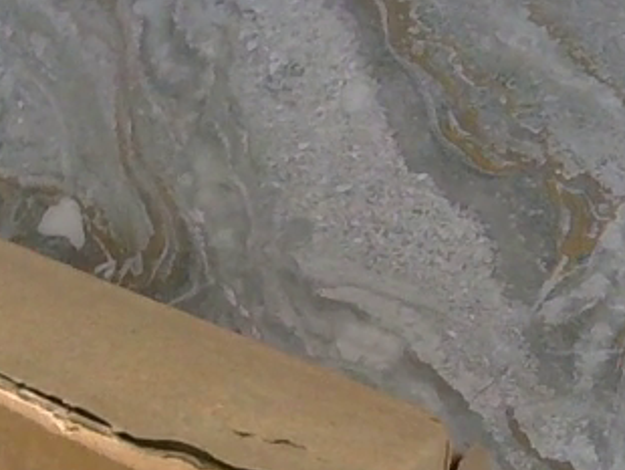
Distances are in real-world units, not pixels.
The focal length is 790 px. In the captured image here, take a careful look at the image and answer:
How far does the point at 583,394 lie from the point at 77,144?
0.22 m

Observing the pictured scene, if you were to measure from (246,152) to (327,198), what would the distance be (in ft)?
0.12

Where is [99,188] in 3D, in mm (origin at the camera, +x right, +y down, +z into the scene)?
(-84, -18, 323)

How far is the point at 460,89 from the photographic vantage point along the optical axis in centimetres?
29.0

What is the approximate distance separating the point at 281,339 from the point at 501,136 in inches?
4.31

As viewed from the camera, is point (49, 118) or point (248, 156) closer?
point (248, 156)

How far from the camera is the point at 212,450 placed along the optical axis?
76 mm

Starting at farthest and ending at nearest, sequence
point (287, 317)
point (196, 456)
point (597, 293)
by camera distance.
point (287, 317)
point (597, 293)
point (196, 456)

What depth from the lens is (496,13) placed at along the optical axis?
0.954 ft

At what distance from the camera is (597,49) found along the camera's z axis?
27.9 cm

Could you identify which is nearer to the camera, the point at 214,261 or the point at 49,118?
the point at 214,261

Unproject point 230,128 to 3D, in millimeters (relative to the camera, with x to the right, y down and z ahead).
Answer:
(-31, -41, 312)

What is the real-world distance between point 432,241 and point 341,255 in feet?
0.11

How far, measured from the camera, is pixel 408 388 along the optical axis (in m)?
0.28

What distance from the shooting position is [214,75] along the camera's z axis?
1.040ft

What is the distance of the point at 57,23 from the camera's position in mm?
339

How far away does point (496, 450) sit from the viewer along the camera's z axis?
26.6cm

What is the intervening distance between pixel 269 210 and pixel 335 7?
0.268 ft

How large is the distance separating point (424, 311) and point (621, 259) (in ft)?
0.23

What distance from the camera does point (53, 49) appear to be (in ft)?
1.11

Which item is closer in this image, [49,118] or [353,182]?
[353,182]

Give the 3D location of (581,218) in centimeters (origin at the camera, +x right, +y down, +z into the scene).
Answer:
(9.4, -0.6, 27.1)

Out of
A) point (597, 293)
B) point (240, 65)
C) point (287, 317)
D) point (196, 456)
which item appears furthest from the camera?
point (240, 65)
